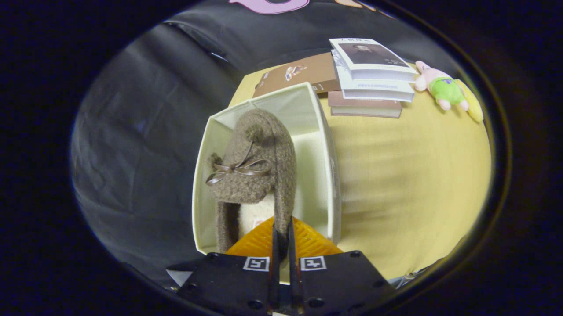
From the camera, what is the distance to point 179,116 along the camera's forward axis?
50.7cm

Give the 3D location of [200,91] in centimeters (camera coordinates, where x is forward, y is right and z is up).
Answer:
(57.3, -44.6, 43.4)

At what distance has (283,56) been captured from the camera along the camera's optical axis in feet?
1.910

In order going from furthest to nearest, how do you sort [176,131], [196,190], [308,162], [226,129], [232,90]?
[232,90], [176,131], [308,162], [226,129], [196,190]

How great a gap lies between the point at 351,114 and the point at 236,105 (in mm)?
254

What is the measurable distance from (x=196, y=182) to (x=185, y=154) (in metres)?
0.499

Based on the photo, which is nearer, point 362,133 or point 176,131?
point 362,133

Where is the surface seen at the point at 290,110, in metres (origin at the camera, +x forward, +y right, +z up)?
(0.226, 0.010, 0.102)

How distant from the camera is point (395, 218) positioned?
0.654ft

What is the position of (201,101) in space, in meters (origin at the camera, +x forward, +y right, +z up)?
(0.594, -0.433, 0.371)

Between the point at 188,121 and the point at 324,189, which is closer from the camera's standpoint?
the point at 324,189

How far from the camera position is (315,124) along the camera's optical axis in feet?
0.880

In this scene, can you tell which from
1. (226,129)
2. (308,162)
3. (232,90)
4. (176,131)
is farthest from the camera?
(232,90)

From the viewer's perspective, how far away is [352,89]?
0.784 feet

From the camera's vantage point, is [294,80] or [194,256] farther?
[194,256]

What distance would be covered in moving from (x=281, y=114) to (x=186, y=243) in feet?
2.715

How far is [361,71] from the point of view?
20.7 centimetres

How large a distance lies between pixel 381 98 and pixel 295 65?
29.9 cm

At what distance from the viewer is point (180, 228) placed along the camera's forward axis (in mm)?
508

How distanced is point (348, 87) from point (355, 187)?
0.787 ft

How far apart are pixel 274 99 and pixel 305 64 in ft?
0.912

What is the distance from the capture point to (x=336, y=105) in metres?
0.285

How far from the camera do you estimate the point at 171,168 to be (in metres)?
0.500
